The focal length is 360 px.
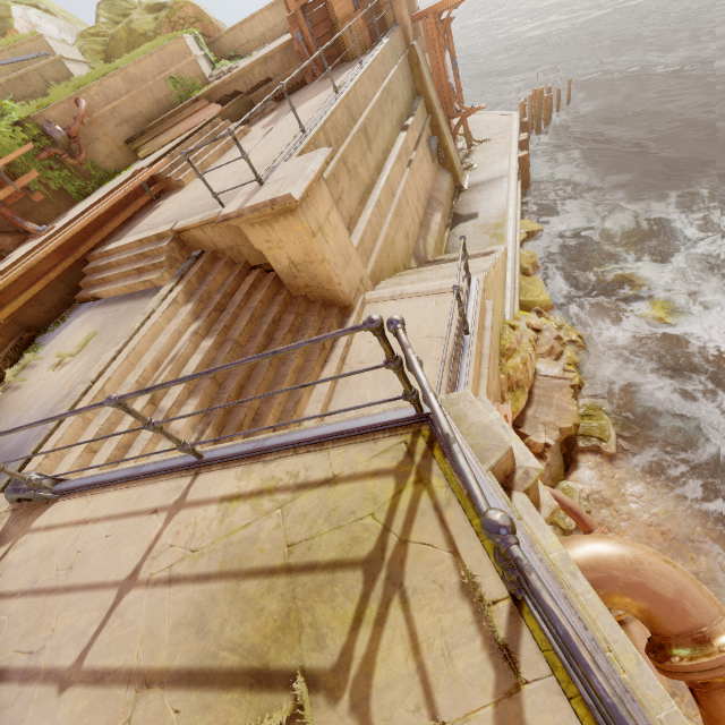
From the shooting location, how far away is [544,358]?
9.90 metres

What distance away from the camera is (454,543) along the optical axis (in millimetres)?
2080

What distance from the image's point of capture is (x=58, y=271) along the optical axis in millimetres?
7781

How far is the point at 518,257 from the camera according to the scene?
486 inches

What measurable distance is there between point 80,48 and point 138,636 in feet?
70.7

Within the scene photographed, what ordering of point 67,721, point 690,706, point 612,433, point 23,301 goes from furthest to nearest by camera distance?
1. point 612,433
2. point 23,301
3. point 690,706
4. point 67,721

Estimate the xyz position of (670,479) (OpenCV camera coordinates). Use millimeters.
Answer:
(6502, 2479, 7664)

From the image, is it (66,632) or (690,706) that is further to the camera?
(690,706)

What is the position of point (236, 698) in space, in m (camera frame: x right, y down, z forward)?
(-0.70, 1.87, 2.01)

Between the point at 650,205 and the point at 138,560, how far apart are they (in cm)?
1862

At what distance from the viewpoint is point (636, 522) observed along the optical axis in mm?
7180

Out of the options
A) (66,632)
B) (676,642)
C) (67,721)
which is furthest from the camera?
(66,632)

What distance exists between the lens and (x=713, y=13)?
2219 centimetres

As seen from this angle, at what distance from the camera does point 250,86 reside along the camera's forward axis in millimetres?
11633

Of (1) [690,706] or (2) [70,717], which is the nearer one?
(2) [70,717]

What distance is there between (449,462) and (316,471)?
1009mm

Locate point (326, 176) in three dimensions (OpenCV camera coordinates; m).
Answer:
(-0.71, -3.72, 7.24)

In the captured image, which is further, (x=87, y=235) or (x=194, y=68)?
(x=194, y=68)

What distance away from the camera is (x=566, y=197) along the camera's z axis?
642 inches

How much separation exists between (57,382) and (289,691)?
6.19m

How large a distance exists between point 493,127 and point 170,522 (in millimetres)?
21737

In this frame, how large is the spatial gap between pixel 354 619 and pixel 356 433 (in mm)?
1182

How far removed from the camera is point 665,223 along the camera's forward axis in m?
13.1
